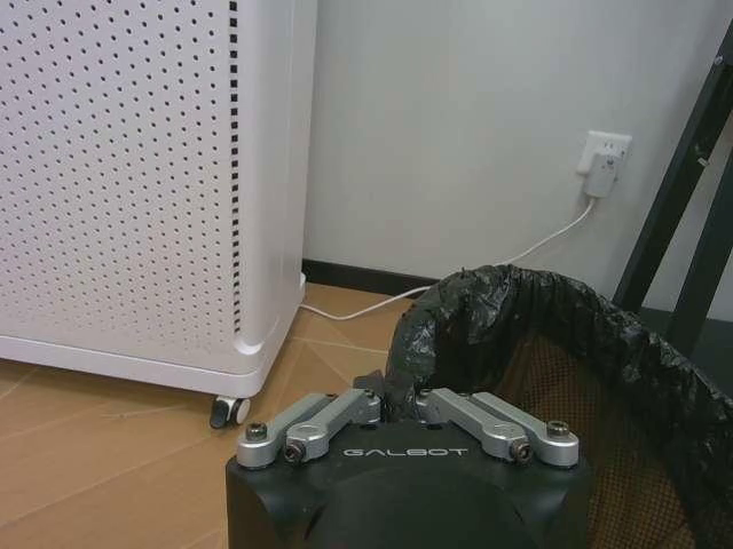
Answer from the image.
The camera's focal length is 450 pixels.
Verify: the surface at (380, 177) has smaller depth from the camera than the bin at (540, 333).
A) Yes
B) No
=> B) No
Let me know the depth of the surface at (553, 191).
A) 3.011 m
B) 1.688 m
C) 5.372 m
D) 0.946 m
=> D) 0.946 m
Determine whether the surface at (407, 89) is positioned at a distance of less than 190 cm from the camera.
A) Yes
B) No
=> A) Yes
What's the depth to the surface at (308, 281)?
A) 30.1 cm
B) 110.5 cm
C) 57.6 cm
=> B) 110.5 cm
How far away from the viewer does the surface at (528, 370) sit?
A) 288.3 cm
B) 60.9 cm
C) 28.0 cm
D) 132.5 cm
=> C) 28.0 cm
